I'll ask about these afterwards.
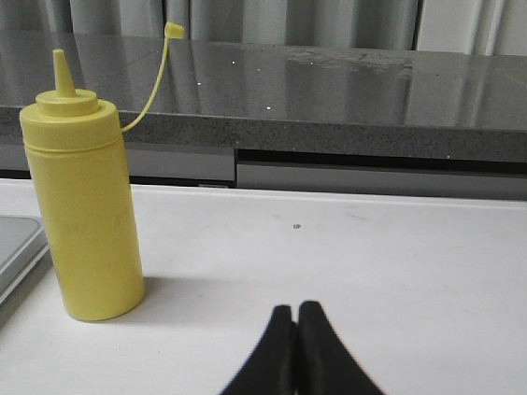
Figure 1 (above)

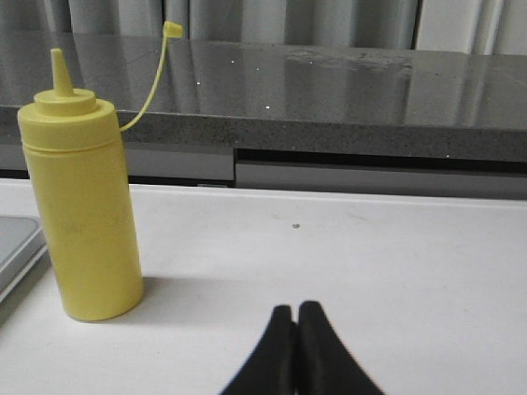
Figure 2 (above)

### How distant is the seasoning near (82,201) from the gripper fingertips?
~246 mm

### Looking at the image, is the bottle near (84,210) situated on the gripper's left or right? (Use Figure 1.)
left

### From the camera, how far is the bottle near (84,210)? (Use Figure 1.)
~314 mm

